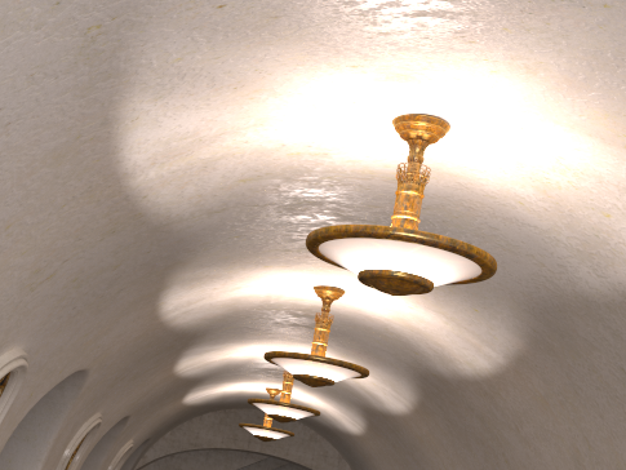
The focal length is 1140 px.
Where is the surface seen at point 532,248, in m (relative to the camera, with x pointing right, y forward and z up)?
(1.44, 7.83, -0.10)

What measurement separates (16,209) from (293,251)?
4025 millimetres

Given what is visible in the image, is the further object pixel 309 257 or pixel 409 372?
pixel 409 372

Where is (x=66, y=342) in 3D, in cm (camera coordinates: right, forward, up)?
(-203, 929, -88)

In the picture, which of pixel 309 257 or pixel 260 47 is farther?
pixel 309 257

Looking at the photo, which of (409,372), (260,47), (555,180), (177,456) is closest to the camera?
(260,47)

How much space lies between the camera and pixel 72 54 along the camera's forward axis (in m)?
4.57

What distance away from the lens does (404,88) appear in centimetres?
590

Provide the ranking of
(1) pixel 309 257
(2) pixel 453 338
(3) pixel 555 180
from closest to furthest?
(3) pixel 555 180 → (1) pixel 309 257 → (2) pixel 453 338

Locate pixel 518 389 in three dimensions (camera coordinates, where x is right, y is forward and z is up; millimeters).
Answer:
(1893, 10828, -1438)

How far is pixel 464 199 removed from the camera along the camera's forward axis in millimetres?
7488

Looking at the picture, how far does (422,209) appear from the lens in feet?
26.0

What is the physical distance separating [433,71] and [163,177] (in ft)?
6.02

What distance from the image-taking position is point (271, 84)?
18.8 ft

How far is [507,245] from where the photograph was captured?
26.3 ft

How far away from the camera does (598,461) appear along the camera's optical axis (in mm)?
9886

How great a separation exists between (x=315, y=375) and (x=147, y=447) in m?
14.1

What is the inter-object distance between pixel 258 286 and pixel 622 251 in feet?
15.1

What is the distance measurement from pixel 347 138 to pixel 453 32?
5.13 feet

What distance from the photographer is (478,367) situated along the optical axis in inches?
447

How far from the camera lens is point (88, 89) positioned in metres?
4.97

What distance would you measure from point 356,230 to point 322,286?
5.17 meters

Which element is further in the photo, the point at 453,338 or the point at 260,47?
the point at 453,338
